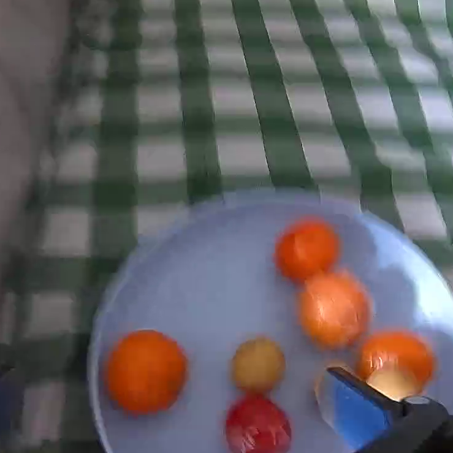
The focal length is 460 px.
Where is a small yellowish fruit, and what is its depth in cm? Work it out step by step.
Location: (257, 365)
Edges: (255, 392), (261, 336)
Apparent span = sqrt((261 - 255)^2 + (392 - 336)^2) = 56 px
True span: about 2.6 cm
Distance from the camera = focal length * true span / apparent span = 460 * 2.6 / 56 = 21.4 cm
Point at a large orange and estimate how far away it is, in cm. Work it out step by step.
Location: (146, 371)
Edges: (124, 410), (164, 335)
Apparent span = sqrt((164 - 124)^2 + (410 - 335)^2) = 85 px
True span: about 3.8 cm
Distance from the camera = focal length * true span / apparent span = 460 * 3.8 / 85 = 20.6 cm
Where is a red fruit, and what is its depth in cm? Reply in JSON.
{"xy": [257, 428], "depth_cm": 18.4}
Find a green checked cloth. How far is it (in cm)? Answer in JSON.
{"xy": [371, 65], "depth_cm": 35.1}
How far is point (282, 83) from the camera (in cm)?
33.8
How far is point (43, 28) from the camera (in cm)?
27.7
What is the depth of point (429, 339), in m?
0.217
